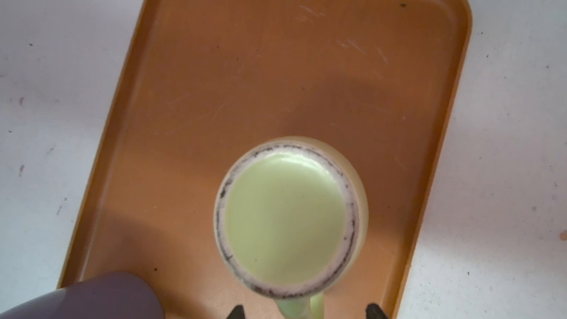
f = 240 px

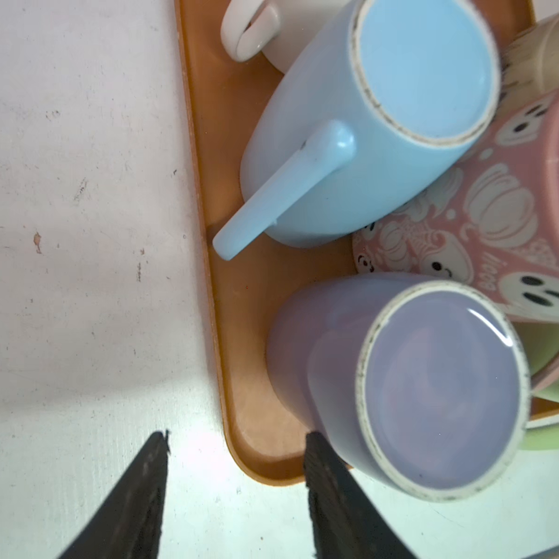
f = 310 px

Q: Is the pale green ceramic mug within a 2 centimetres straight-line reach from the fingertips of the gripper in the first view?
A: No.
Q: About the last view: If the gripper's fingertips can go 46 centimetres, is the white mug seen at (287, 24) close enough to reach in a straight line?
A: Yes.
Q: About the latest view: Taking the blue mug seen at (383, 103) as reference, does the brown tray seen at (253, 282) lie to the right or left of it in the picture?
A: Left.
